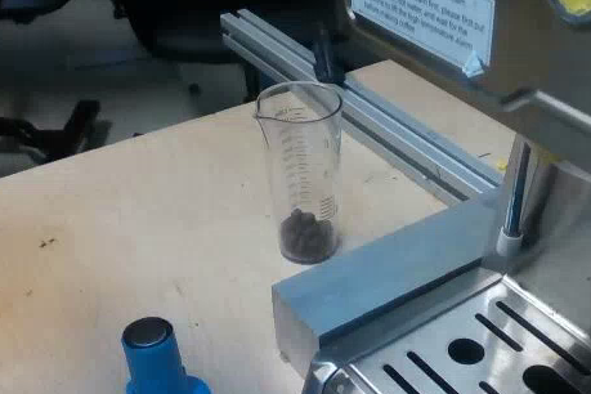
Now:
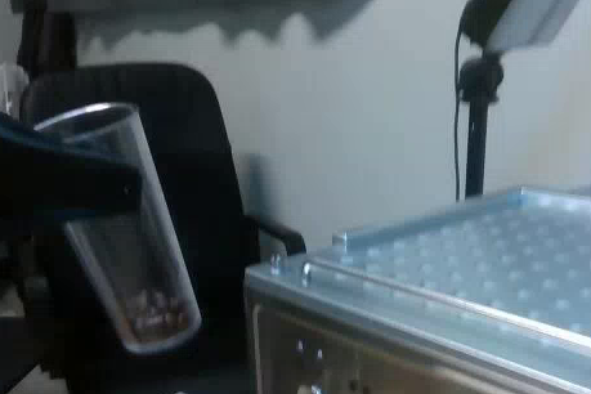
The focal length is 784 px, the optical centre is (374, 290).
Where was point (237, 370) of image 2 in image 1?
[306, 8]
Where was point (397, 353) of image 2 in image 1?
out of view
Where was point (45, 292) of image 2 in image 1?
out of view
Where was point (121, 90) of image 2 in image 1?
out of view
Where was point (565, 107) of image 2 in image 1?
out of view
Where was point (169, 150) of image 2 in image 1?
out of view
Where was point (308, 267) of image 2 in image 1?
out of view
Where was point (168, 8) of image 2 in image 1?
out of view
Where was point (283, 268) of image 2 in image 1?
out of view
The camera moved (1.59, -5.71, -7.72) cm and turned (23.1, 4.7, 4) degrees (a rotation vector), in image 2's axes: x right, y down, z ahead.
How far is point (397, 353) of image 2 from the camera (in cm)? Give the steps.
Same point in image 1: out of view, so can't triangulate
Depth ≈ 29.0 cm
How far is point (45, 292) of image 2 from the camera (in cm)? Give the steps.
Same point in image 1: out of view, so can't triangulate
Depth ≈ 144.3 cm
